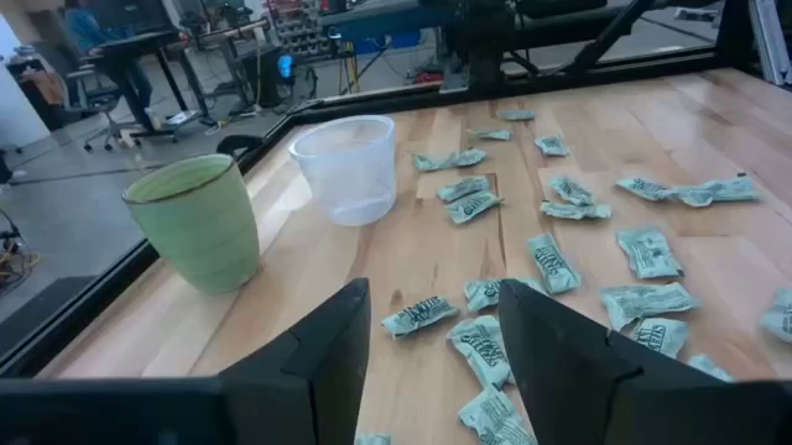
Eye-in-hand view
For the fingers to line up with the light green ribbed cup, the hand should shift 150 mm to the left.
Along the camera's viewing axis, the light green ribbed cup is 264 mm out.
